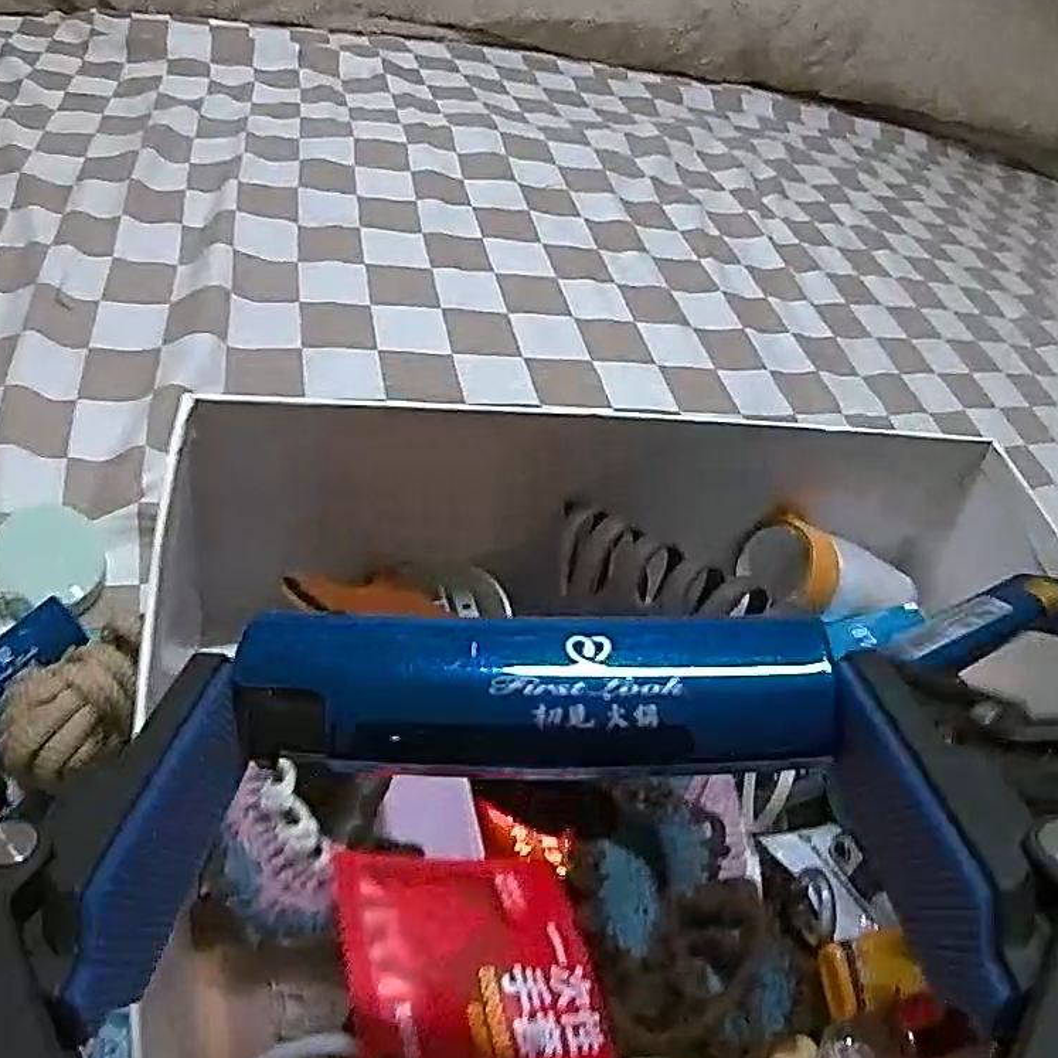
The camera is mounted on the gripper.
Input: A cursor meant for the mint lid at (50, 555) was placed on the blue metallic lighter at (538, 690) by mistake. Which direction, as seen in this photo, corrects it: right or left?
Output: left
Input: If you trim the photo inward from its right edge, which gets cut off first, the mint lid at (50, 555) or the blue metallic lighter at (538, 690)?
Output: the blue metallic lighter
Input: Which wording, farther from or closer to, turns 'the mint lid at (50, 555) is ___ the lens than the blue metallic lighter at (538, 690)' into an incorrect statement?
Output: closer to
